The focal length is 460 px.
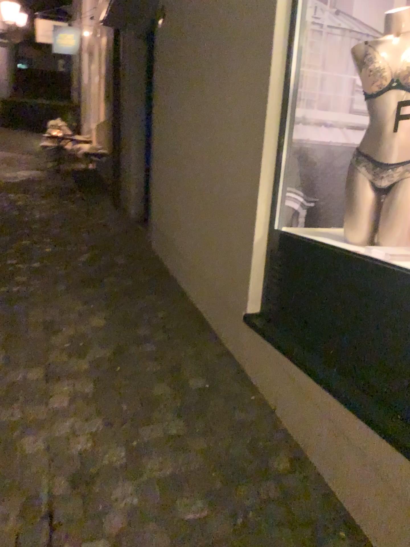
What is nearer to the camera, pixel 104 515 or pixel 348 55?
pixel 104 515

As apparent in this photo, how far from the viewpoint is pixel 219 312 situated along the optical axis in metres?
2.70

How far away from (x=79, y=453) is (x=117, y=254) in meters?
2.64

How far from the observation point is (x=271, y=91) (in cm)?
214

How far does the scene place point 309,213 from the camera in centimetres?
242

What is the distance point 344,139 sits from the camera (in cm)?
237

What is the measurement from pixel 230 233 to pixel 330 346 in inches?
37.7

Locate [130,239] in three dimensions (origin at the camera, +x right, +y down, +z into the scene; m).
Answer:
(-0.77, -0.29, 4.76)

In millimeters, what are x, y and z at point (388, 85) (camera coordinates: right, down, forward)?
(703, -694, 1737)

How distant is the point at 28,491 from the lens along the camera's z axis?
1.61 m

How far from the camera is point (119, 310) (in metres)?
3.14

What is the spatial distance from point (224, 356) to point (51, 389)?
3.11ft

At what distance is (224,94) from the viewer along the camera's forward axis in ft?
8.61

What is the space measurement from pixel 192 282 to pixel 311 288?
1.36 m

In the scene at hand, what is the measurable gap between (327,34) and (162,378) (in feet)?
6.23

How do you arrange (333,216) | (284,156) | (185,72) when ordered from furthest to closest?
(185,72), (333,216), (284,156)

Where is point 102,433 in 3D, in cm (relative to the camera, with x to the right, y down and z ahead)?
(-43, 70, 191)

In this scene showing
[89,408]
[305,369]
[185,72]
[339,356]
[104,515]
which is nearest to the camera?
[104,515]

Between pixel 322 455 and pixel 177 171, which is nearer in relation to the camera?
pixel 322 455

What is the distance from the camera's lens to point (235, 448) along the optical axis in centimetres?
188

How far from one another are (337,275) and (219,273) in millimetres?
1021

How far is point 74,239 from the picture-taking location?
460 cm

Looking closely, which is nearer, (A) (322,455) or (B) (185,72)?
(A) (322,455)
